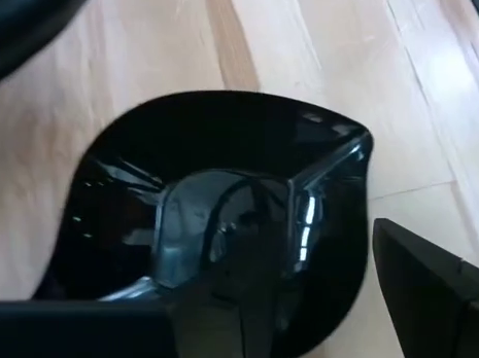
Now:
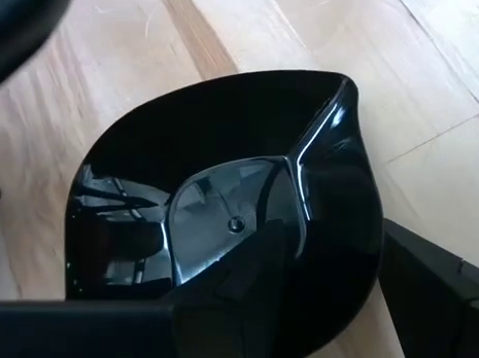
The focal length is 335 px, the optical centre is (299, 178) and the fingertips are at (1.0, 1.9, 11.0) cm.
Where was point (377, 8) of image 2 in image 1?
[390, 61]
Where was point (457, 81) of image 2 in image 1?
[440, 150]
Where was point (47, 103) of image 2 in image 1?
[58, 42]
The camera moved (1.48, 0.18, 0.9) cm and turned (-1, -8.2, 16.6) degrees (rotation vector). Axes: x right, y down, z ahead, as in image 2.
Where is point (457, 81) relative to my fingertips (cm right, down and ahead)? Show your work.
In image 1: (440, 150)
Lens distortion: small
With the camera's turn undone = (440, 150) rotated by (1, 8.2, -16.6) degrees = (484, 93)
Shift in x = 484 - 457 = 27 px
Pixels from centre = 484 - 299 = 185 px
Depth = (focal length * move right - pixels from centre * move ahead) / shift = (335 * 1.48 - 185 * 0.9) / 27 = (495.8 - 166.5) / 27 = 329.3 / 27 = 12.2 cm
Right of the camera = (x - centre x) * depth / focal length = (457 - 299) * 12.2 / 335 = 5.8 cm
Down from the camera = (y - centre y) * depth / focal length = (81 - 178) * 12.2 / 335 = -3.5 cm
From the fingertips = (right, down, depth) - fingertips = (5.8, -3.5, 12.2) - (1.0, 1.9, 11.0) = (4.8, -5.4, 1.2) cm
Between the fingers? no
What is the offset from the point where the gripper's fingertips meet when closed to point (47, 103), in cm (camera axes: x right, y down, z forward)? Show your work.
In image 1: (58, 42)
Lens distortion: small
With the camera's turn undone = (58, 42) rotated by (1, 8.2, -16.6) degrees = (97, 110)
Shift in x = 97 - 47 = 50 px
Pixels from centre = 97 - 299 = -202 px
Depth = (focal length * move right - pixels from centre * move ahead) / shift = (335 * 1.48 - (-202) * 0.9) / 50 = (495.8 - (-181.8)) / 50 = 677.6 / 50 = 13.6 cm
Right of the camera: about -10.4 cm
Down from the camera: about -3.1 cm
From the fingertips = (right, down, depth) - fingertips = (-10.4, -3.1, 13.6) - (1.0, 1.9, 11.0) = (-11.4, -5.0, 2.6) cm
Between the fingers? no
